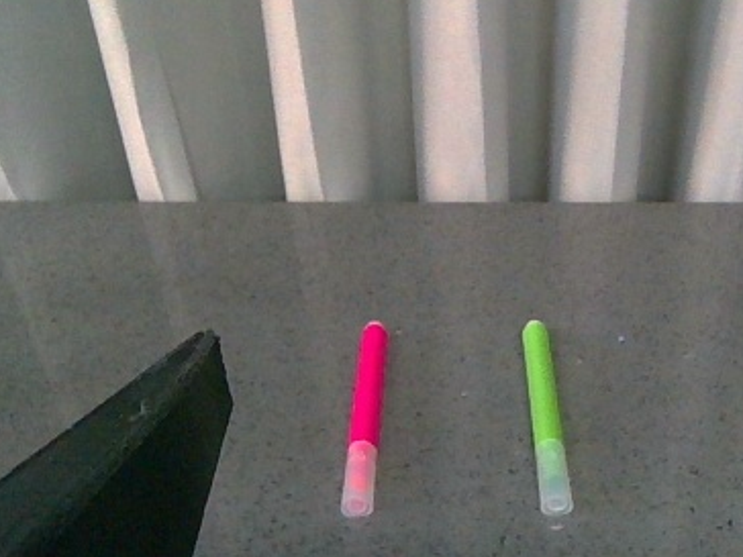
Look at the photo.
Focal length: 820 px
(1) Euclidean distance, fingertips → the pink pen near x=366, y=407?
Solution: Estimated at 0.372 m.
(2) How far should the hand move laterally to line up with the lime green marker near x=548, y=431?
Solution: Around 0.026 m to the right.
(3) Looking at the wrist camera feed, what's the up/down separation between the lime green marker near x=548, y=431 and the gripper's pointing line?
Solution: Offset is 0.266 m down.
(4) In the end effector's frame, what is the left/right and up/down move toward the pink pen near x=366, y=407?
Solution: Shift 0.073 m to the left and 0.266 m down.
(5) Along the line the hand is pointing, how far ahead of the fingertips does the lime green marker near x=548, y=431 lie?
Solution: Roughly 0.233 m.
